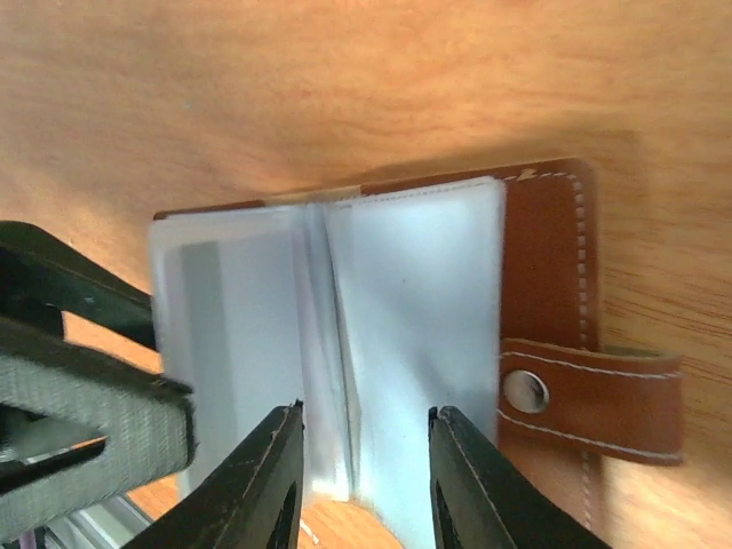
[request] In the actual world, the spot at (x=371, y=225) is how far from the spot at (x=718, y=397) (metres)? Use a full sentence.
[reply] The actual distance between the spot at (x=371, y=225) and the spot at (x=718, y=397) is close to 0.084 meters.
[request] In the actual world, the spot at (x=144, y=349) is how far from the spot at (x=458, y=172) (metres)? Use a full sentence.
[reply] The actual distance between the spot at (x=144, y=349) and the spot at (x=458, y=172) is close to 0.166 meters.
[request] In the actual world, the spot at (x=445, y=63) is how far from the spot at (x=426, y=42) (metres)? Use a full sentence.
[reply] The actual distance between the spot at (x=445, y=63) and the spot at (x=426, y=42) is close to 0.008 meters.
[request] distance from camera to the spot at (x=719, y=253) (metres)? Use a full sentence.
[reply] The camera is separated from the spot at (x=719, y=253) by 0.089 meters.
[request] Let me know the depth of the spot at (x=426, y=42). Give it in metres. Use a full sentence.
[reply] Seen from the camera, the spot at (x=426, y=42) lies at a depth of 0.115 meters.
